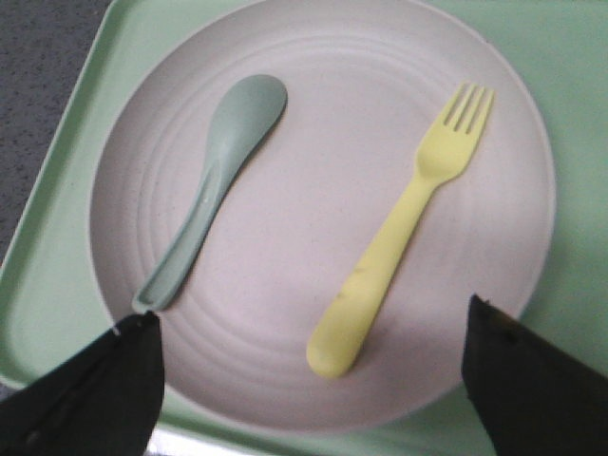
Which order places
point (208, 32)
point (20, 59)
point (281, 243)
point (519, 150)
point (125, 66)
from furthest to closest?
point (20, 59)
point (125, 66)
point (208, 32)
point (281, 243)
point (519, 150)

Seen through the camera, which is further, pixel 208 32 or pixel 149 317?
pixel 208 32

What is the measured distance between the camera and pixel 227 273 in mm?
245

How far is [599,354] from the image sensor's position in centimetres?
20.1

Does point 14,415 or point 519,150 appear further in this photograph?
point 519,150

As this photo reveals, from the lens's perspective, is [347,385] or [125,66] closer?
[347,385]

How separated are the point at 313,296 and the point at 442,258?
2.58 inches

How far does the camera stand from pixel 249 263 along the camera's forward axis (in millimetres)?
244

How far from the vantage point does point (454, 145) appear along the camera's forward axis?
23.7 cm

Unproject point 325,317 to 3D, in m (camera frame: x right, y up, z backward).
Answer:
(0.012, -0.048, -0.223)

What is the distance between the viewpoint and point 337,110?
263mm

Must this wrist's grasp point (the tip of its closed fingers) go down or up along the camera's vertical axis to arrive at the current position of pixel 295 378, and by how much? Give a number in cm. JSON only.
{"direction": "down", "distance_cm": 4.2}

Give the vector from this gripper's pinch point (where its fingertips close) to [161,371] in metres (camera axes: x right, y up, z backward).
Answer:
(-0.037, -0.006, 0.000)

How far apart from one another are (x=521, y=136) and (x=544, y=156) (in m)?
0.017

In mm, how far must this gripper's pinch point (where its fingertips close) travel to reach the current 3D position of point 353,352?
101

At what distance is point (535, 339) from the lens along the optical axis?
3.70 inches

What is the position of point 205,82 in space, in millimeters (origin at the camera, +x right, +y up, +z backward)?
(-56, 79, -274)

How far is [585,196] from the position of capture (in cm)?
22.5

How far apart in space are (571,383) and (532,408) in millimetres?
10

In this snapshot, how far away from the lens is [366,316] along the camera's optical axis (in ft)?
0.712

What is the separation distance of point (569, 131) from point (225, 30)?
0.191m

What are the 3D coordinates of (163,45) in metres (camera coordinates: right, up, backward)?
(-0.090, 0.113, -0.310)

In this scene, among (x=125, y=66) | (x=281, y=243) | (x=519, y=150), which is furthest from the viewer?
(x=125, y=66)

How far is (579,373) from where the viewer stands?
0.265 ft

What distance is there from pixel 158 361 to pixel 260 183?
15.3 cm

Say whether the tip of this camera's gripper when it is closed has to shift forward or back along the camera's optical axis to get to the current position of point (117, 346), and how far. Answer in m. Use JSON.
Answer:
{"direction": "back", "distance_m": 0.022}

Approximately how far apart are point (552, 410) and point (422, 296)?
0.473 ft
